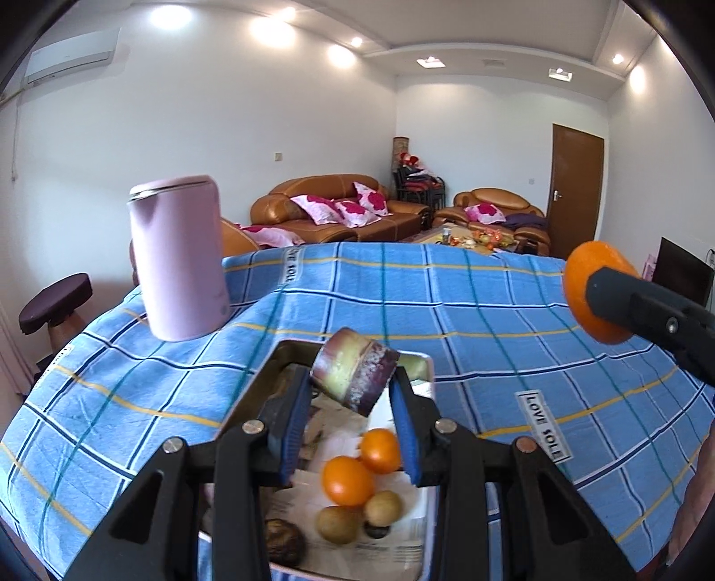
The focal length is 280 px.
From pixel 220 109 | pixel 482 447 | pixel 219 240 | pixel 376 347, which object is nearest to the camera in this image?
pixel 482 447

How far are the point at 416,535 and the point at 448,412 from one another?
125mm

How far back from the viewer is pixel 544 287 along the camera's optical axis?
1.421 feet

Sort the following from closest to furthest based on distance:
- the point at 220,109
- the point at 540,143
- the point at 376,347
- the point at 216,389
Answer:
the point at 376,347
the point at 216,389
the point at 220,109
the point at 540,143

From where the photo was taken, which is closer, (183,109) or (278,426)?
(278,426)

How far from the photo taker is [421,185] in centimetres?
356.9

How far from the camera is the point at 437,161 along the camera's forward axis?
3783mm

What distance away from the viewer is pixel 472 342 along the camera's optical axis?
328 mm

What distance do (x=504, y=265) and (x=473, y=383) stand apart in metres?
0.29

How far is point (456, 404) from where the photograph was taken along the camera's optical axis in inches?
9.52

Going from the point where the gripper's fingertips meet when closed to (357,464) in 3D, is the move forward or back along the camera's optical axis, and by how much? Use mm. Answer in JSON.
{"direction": "forward", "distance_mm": 35}

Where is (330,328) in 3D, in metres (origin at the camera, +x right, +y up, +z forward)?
(-0.026, -0.030, 0.362)

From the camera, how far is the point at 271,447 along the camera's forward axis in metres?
0.07

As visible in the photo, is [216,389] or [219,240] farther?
[219,240]

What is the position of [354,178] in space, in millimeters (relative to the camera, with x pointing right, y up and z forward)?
(58, 1571, 3104)

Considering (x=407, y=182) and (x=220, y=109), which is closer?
(x=220, y=109)

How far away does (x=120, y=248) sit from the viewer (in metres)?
1.46

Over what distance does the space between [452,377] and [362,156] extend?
382.8 cm

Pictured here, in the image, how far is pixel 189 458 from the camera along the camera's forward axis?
62 millimetres

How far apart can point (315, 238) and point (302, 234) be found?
0.359ft

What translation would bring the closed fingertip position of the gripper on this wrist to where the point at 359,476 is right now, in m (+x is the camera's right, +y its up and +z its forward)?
(0.007, -0.078, 0.025)

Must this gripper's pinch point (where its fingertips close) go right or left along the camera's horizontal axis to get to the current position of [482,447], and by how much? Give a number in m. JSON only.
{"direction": "right", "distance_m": 0.041}

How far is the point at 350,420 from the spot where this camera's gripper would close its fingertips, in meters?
0.12

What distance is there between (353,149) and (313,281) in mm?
3488

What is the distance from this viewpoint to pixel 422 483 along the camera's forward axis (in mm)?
65

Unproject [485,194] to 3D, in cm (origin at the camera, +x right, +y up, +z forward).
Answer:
(192.5, 158.6, 330.5)

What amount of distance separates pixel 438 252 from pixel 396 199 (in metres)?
3.85
